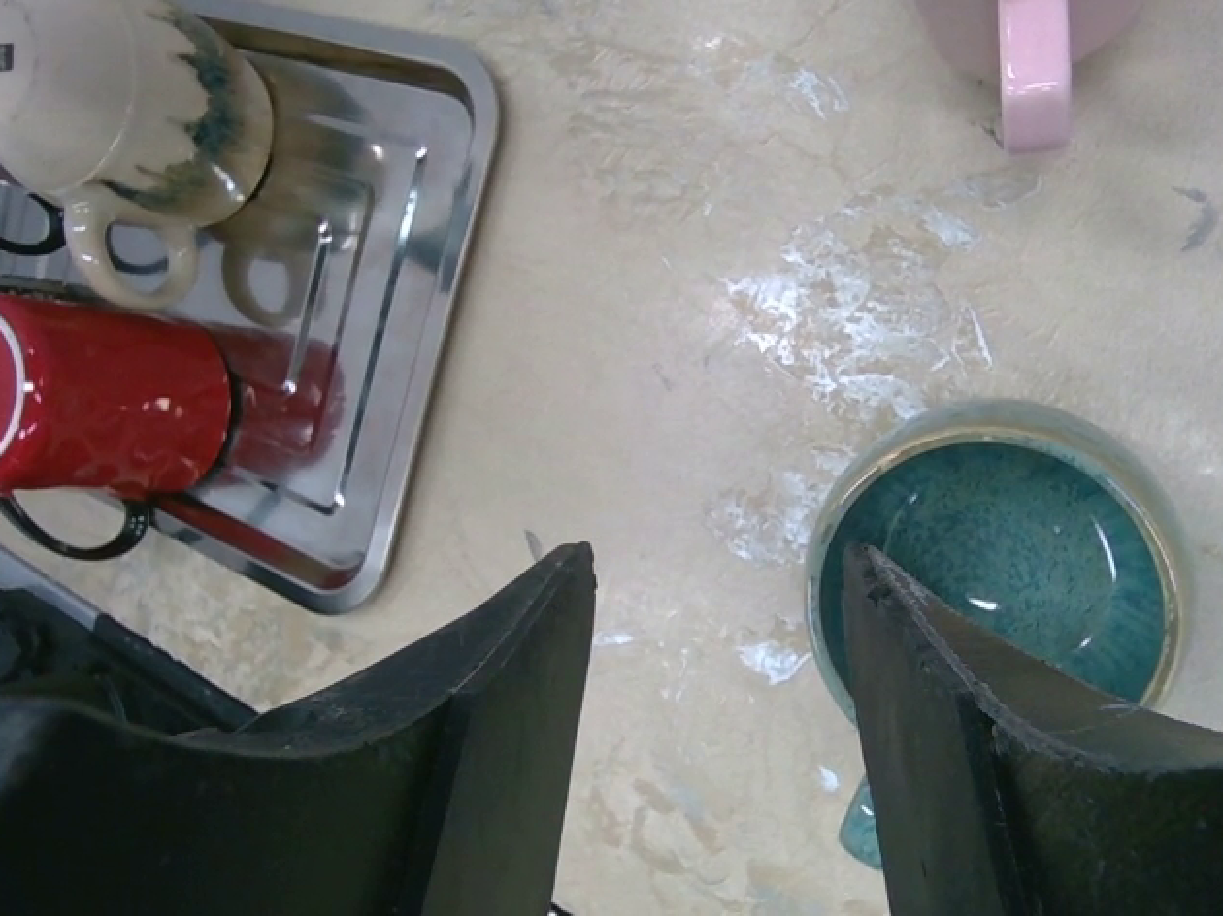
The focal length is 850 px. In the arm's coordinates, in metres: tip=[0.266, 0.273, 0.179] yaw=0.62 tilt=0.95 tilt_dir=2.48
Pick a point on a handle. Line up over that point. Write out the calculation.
Handle: at (1033, 82)
Spot straight below the gripper: (824, 584)
Gap right in the image ≈ 0.056 m
Gap up in the image ≈ 0.114 m
Image right, in the arm's axes = (cos(yaw), sin(yaw)) = (cos(0.62), sin(0.62)) = (0.814, 0.581)
Image up, in the arm's axes = (-sin(yaw), cos(yaw)) = (-0.581, 0.814)
Move = gap right × image right + gap up × image up = 0.056 × (0.814, 0.581) + 0.114 × (-0.581, 0.814) = (-0.021, 0.125) m
New position = tip + move = (0.266, 0.273) + (-0.021, 0.125) = (0.245, 0.398) m
Length of the move = √((-0.021)² + 0.125²) = 0.127 m
Lined up before moving (within 0.02 m)? 0.127 ≥ 0.02, so no
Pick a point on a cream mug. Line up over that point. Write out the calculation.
Cream mug: at (119, 101)
Spot straight below the gripper: (824, 584)
Gap right in the image ≈ -0.281 m
Gap up in the image ≈ 0.182 m
Image right, in the arm's axes = (cos(yaw), sin(yaw)) = (cos(0.62), sin(0.62)) = (0.814, 0.581)
Image up, in the arm's axes = (-sin(yaw), cos(yaw)) = (-0.581, 0.814)
Move = gap right × image right + gap up × image up = -0.281 × (0.814, 0.581) + 0.182 × (-0.581, 0.814) = (-0.334, -0.015) m
New position = tip + move = (0.266, 0.273) + (-0.334, -0.015) = (-0.068, 0.258) m
Length of the move = √((-0.334)² + (-0.015)²) = 0.334 m
Lined up before moving (within 0.02 m)? 0.334 ≥ 0.02, so no
